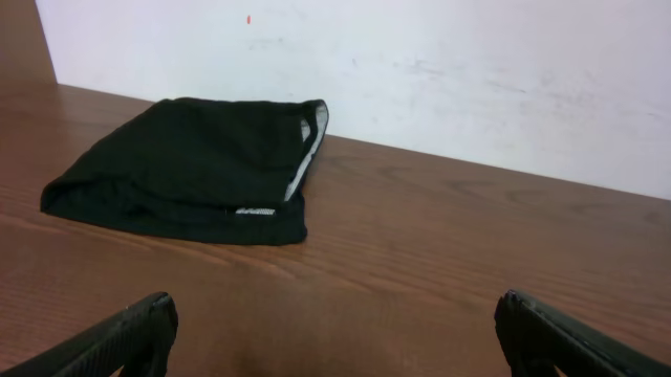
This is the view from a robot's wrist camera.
the black cloth near (192,176) lateral side: left
measured depth of the black cloth near (192,176): 14.1in
